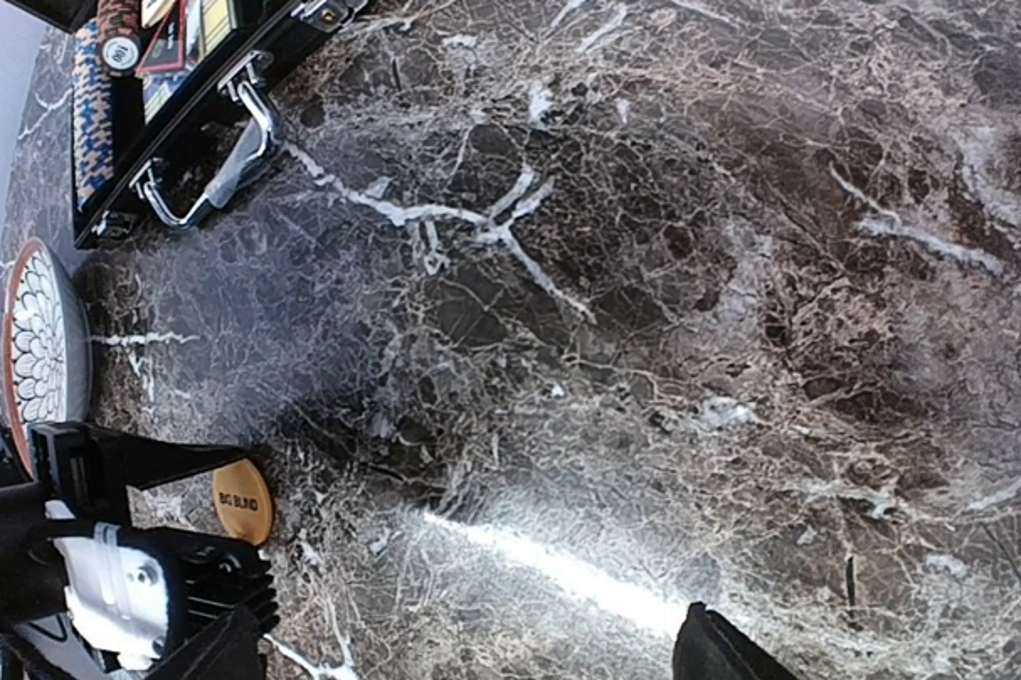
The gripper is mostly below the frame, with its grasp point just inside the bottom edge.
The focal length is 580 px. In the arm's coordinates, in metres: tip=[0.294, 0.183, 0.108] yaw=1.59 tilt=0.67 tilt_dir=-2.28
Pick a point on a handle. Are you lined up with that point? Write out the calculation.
Handle: at (264, 135)
Where the gripper would land if lowered straight down: (624, 510)
Offset right in the picture: about -0.160 m
Offset up in the picture: about 0.152 m
Picture right, in the arm's axes = (cos(yaw), sin(yaw)) = (cos(1.59), sin(1.59)) = (-0.019, 1.000)
Picture up, in the arm's axes = (-sin(yaw), cos(yaw)) = (-1.000, -0.019)
Move = offset right * picture right + offset up * picture up = -0.160 * (-0.019, 1.000) + 0.152 * (-1.000, -0.019) = (-0.149, -0.163) m
New position = tip + move = (0.294, 0.183) + (-0.149, -0.163) = (0.145, 0.020) m
Distance to move = sqrt((-0.149)^2 + (-0.163)^2) = 0.221 m
Lined up (within 0.02 m)? 0.221 >= 0.02, so no
